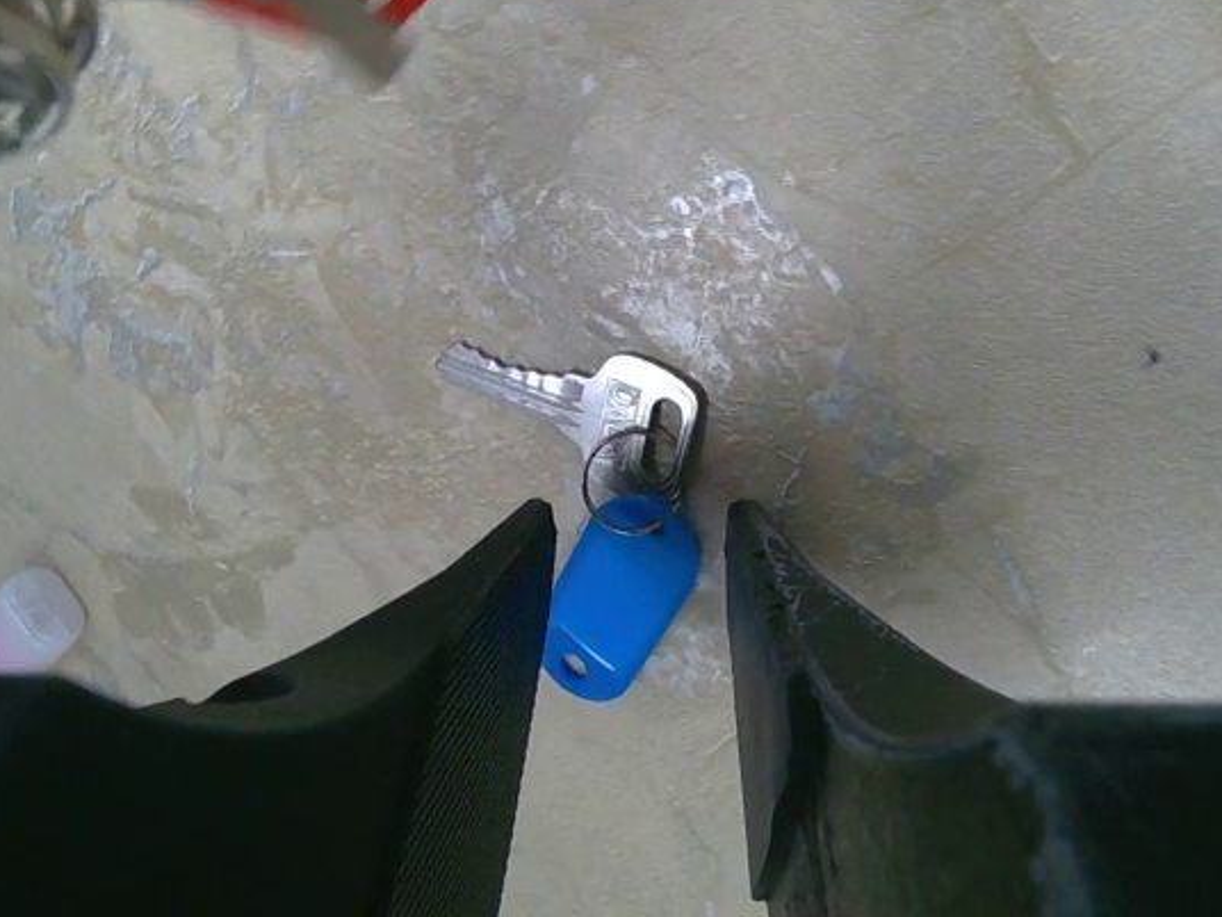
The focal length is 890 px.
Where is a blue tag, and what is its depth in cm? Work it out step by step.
Location: (623, 587)
Opposite edges: (564, 569), (670, 622)
Size in the image = sqrt((670 - 564)^2 + (622 - 569)^2) = 119 px
True size: about 2.0 cm
Depth = focal length * true size / size in the image = 890 * 2.0 / 119 = 15.0 cm
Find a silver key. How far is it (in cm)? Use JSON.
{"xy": [614, 402], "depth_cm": 15.3}
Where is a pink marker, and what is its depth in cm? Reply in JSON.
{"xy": [30, 621], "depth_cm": 22.8}
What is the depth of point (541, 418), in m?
0.160
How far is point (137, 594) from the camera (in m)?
0.217
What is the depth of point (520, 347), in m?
0.158
